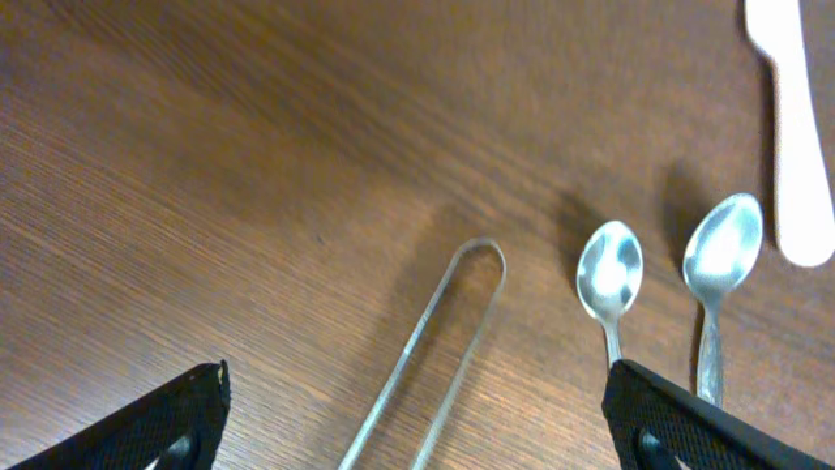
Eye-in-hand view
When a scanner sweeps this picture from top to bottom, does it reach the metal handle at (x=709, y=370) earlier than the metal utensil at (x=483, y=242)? No
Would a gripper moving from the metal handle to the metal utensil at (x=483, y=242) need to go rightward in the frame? No
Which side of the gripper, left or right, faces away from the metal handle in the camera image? Left
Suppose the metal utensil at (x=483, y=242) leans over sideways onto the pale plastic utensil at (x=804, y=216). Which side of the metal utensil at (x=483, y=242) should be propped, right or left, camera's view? Right
